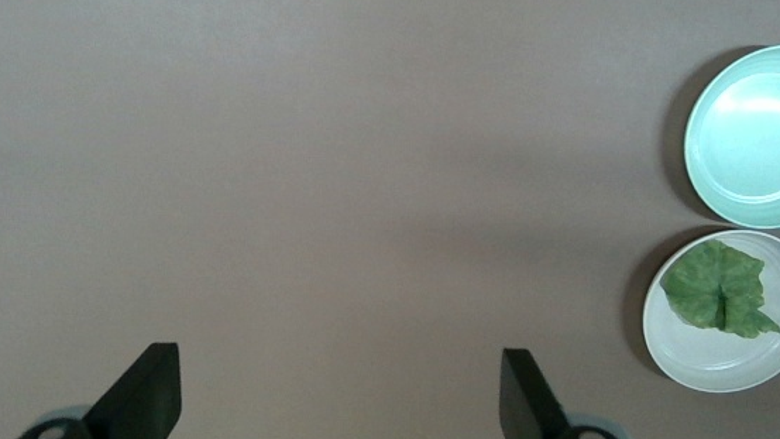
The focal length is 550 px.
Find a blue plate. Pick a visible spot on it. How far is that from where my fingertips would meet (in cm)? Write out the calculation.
Where the fingertips would meet: at (341, 375), depth ≈ 16.4 cm
Blue plate: at (755, 126), depth ≈ 59.2 cm
Ahead = object depth - fingertip depth = 59.2 - 16.4 = 42.8 cm
Right of the fingertips ≈ 42.5 cm
Down from the fingertips ≈ -10.8 cm
Straight-line distance = sqrt(ahead^2 + right^2 + down^2) = sqrt(42.8^2 + 42.5^2 + (-10.8)^2) = 61.3 cm
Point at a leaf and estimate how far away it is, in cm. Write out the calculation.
Pixel: (714, 285)
Edges: (670, 305), (760, 282)
Apparent span = sqrt((760 - 670)^2 + (305 - 282)^2) = 93 px
Real span ≈ 10.2 cm
Depth = focal length * real span / apparent span = 550 * 10.2 / 93 = 60.3 cm
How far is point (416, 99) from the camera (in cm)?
59.4
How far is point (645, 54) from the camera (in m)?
0.586
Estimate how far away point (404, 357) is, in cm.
64.8
